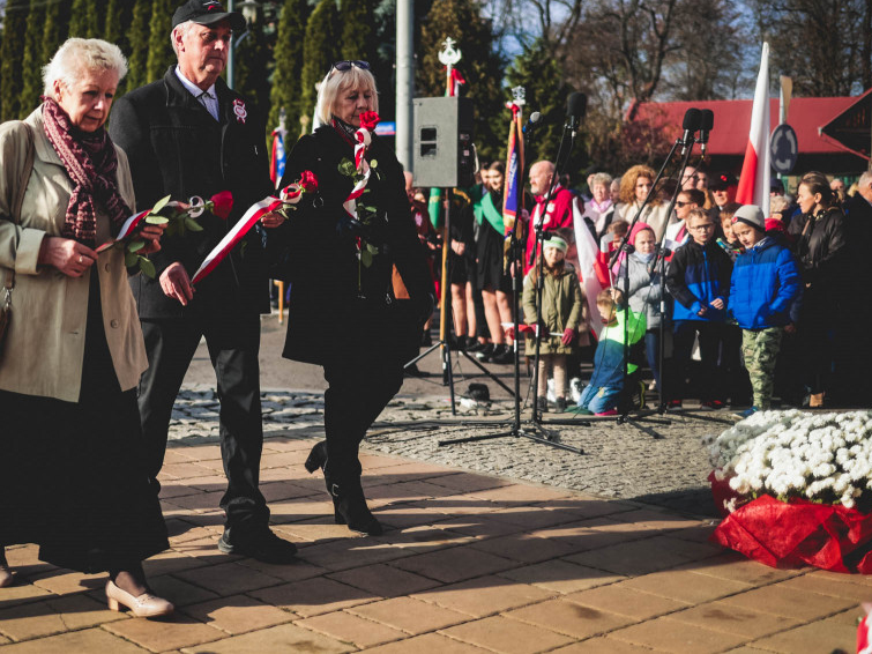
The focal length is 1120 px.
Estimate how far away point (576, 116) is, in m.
6.918
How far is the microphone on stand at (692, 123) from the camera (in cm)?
735.2
